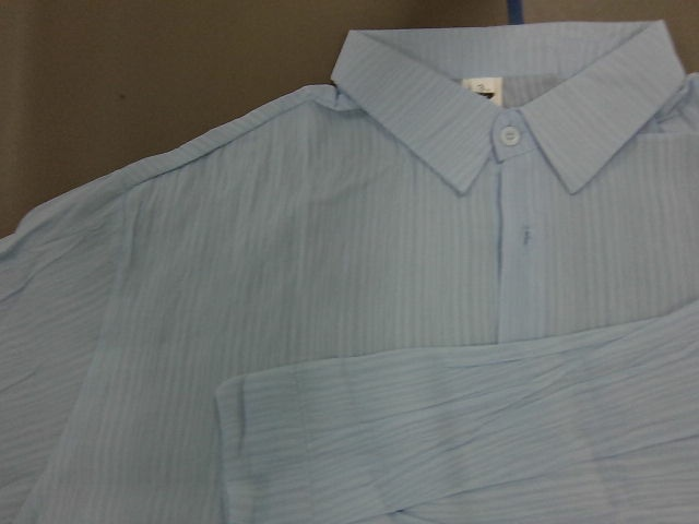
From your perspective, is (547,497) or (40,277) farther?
(40,277)

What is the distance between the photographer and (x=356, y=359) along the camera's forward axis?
295 mm

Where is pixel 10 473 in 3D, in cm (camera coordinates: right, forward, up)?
(-20.1, 29.7, -12.6)

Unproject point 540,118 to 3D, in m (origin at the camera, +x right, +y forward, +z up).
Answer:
(0.121, 0.323, 0.091)

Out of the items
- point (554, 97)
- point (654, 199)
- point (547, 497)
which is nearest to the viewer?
point (547, 497)

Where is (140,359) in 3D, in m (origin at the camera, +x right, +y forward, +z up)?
(-0.128, 0.307, -0.060)

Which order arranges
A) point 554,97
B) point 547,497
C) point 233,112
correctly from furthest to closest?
point 233,112 > point 554,97 > point 547,497

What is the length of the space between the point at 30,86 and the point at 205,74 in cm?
13.4

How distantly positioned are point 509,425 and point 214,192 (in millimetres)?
229

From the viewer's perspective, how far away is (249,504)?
0.914 feet

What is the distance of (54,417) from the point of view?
11.94 inches

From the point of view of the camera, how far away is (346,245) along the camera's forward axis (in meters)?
0.314

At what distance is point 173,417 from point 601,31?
14.47 inches

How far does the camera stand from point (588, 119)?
0.320 m

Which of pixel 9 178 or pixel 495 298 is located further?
pixel 9 178

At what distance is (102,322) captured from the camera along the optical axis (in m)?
0.316

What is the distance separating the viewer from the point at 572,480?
0.873 feet

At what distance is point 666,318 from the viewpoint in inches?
11.21

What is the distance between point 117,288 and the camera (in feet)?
1.053

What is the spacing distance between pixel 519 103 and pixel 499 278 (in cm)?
11.9

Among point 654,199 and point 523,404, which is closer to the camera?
point 523,404

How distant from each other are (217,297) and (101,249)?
0.288ft

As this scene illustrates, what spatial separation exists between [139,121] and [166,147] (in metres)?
0.031
